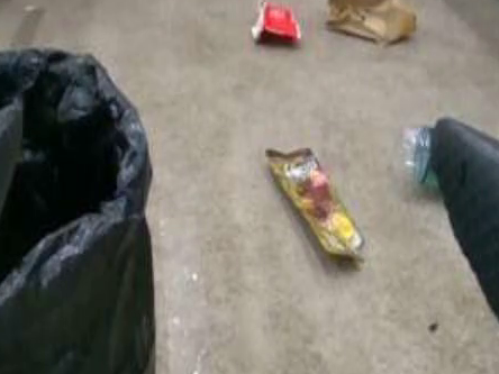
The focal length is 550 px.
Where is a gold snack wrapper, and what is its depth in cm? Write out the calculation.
Location: (315, 202)
Endpoints: (285, 151), (351, 262)
Apparent span = √((351 − 285)² + (262 − 151)²) = 129 px
True span ≈ 18.4 cm
Depth = focal length × true span / apparent span = 550 × 18.4 / 129 = 78.4 cm
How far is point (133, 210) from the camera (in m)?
0.300
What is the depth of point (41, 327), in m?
0.262
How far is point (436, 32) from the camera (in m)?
1.129
